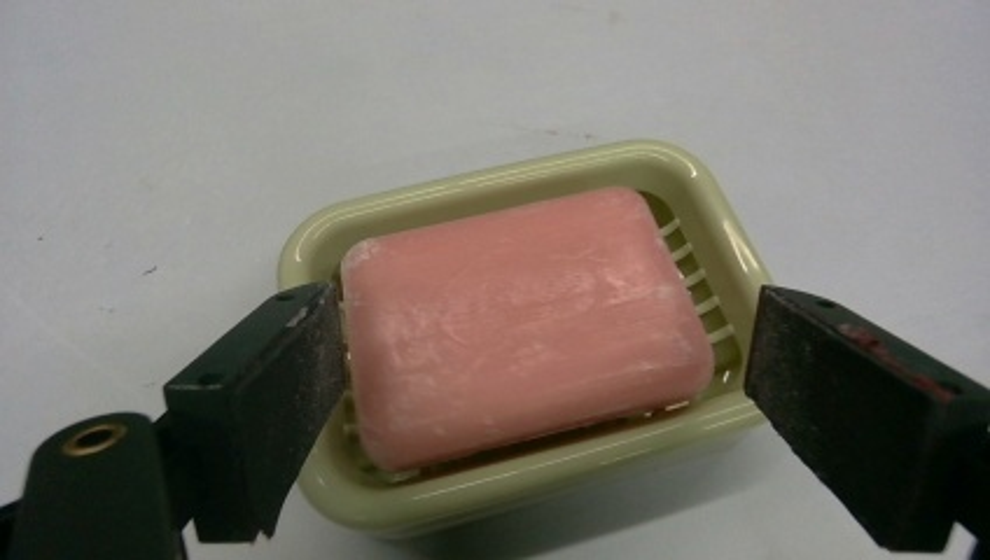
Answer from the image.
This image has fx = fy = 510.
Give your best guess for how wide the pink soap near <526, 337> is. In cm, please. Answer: 5.2 cm
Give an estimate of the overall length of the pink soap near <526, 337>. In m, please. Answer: 0.076 m
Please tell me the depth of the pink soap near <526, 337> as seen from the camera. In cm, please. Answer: 10.9 cm
